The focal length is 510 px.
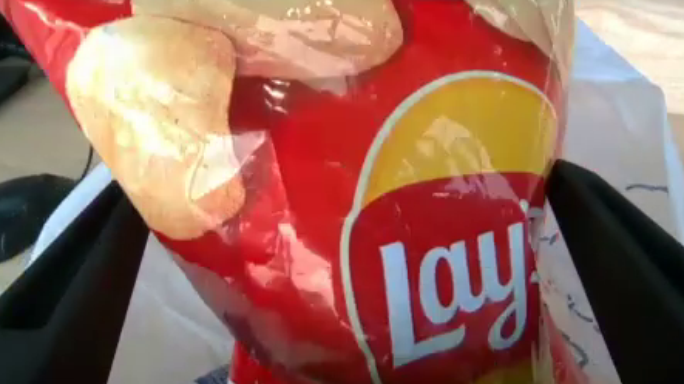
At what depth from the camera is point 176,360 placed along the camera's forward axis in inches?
8.03

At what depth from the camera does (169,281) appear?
0.743ft

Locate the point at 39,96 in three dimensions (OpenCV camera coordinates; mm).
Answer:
(-313, -99, 502)

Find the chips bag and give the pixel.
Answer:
(337, 229)

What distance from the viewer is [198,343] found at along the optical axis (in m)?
0.214

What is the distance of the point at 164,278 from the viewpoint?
0.226 metres

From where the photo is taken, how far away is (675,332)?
0.077 meters

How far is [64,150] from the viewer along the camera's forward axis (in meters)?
0.409

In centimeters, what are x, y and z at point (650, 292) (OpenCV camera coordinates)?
(5.0, 1.6, 8.3)

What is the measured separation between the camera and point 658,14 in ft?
1.303

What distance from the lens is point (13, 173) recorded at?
38.0 centimetres

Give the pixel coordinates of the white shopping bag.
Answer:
[616, 122]
